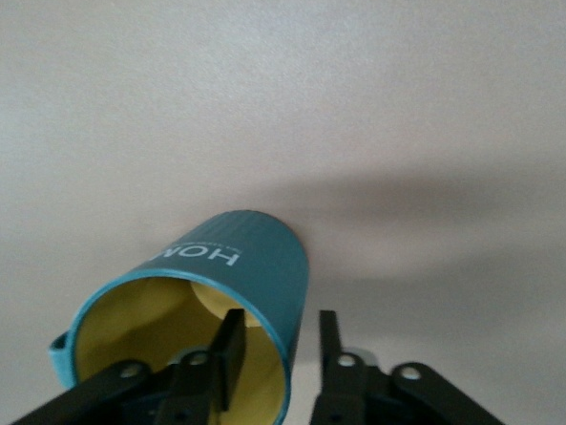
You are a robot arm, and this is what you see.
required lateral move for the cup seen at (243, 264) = left
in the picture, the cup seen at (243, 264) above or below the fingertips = above
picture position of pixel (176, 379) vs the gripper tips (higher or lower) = lower
